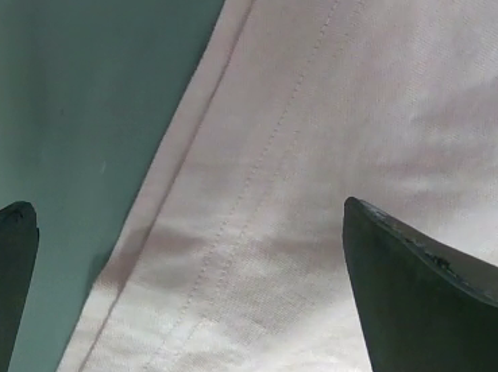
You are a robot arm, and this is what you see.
In the pointing direction, the distance still to close between the jaws and the cloth near (406,58) is 27mm.
To reach the cloth near (406,58), the hand has to go right.
